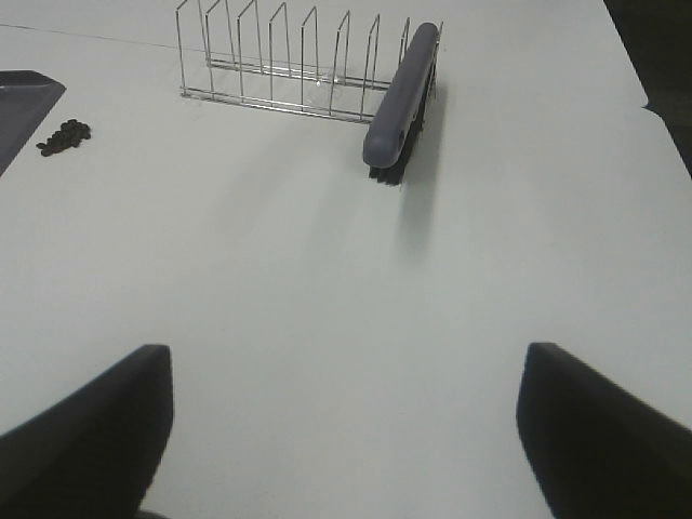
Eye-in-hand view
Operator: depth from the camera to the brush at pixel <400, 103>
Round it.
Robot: around 46 cm
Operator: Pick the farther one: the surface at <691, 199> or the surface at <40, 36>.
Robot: the surface at <40, 36>
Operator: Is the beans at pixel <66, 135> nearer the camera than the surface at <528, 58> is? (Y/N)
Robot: Y
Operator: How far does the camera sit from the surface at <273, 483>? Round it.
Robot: around 35 cm
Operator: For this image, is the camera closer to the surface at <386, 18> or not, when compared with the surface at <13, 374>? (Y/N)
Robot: N
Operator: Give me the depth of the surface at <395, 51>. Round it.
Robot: around 78 cm
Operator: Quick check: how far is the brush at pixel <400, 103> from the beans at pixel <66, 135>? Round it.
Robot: around 37 cm
